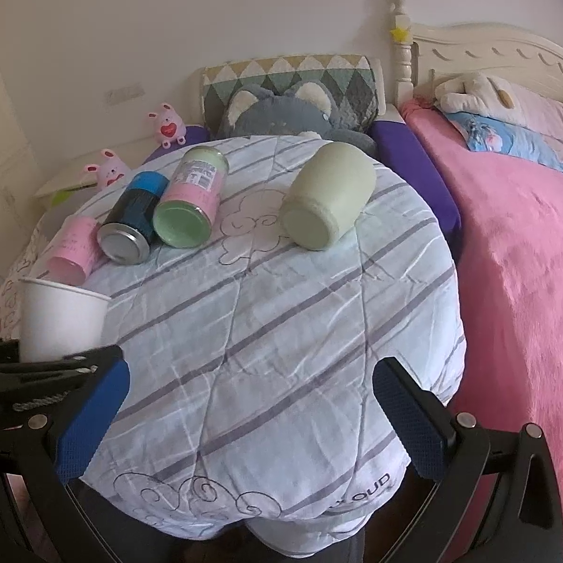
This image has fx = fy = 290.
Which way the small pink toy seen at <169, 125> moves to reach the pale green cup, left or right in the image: right.
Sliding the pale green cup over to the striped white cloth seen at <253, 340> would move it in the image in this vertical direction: down.
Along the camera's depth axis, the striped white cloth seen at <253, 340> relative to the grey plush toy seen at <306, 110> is closer.
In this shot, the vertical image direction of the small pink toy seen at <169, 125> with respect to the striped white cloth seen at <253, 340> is up.
